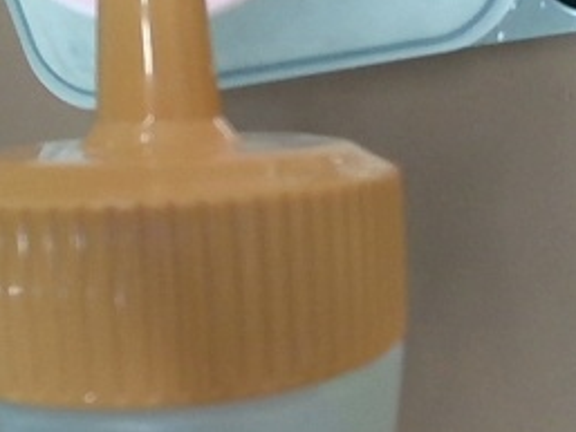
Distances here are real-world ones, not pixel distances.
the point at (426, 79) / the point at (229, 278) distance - 8 in
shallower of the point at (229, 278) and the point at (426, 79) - the point at (229, 278)
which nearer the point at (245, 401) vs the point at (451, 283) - the point at (245, 401)
